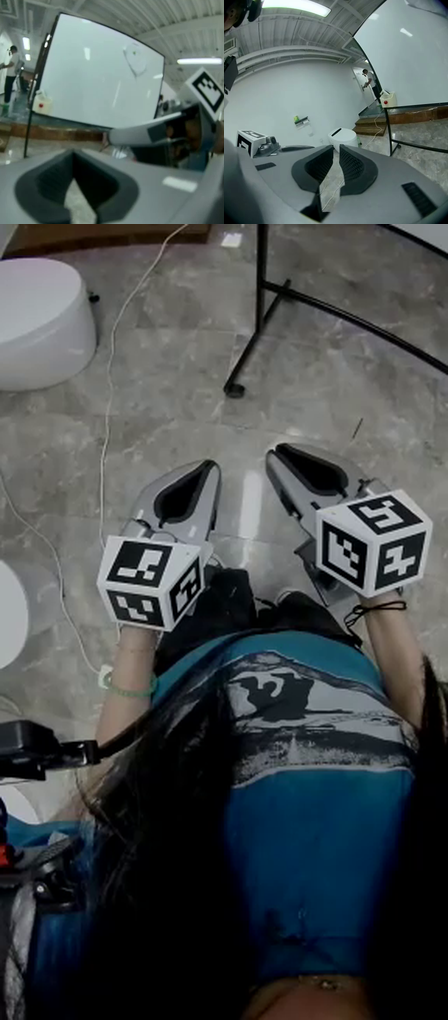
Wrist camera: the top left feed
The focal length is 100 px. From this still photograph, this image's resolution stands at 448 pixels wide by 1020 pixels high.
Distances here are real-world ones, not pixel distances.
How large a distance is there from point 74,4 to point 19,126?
8.788ft

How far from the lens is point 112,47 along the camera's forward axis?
80.7 centimetres

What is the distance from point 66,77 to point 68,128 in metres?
1.595

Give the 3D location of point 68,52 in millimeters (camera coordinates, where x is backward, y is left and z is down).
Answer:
(-649, 300, -463)

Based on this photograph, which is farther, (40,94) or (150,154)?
(40,94)

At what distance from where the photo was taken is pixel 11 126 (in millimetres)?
1189

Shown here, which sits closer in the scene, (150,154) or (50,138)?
(150,154)

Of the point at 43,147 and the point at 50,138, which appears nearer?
the point at 43,147

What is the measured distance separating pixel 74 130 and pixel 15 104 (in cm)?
201.7

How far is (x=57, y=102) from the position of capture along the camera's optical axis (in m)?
0.688

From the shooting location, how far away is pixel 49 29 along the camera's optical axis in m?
1.860

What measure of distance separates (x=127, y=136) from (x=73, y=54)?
763 mm

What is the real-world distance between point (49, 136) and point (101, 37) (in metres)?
1.882

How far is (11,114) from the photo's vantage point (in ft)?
4.700

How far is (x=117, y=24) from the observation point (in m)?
2.050

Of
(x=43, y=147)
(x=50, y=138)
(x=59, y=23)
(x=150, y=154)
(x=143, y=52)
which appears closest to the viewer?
(x=150, y=154)

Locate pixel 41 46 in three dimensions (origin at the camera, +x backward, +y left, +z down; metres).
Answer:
(-2.460, 2.262, -2.279)

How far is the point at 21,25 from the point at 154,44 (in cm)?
385.4

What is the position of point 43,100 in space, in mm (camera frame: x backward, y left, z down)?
(-598, 466, -76)

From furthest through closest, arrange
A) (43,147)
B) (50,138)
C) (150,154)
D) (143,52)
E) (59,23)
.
(50,138) > (43,147) > (143,52) > (59,23) > (150,154)

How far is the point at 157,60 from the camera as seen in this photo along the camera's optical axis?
1.073 meters

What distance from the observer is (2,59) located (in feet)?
5.342

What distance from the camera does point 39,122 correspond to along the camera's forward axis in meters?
1.662
